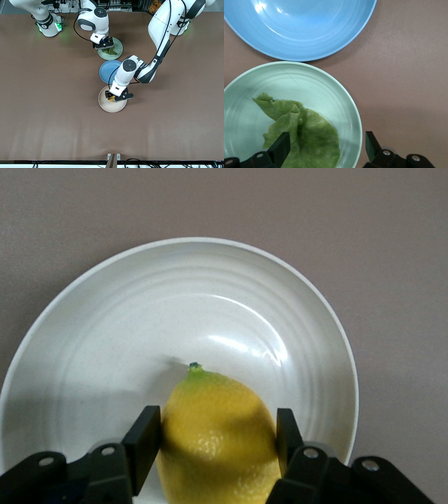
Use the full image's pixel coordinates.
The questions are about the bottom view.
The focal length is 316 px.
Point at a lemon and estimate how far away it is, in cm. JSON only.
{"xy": [218, 439], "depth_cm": 13.2}
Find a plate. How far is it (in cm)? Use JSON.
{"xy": [137, 317], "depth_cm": 17.4}
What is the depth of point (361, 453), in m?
0.235
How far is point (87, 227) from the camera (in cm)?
17.4
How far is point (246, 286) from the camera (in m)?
0.189
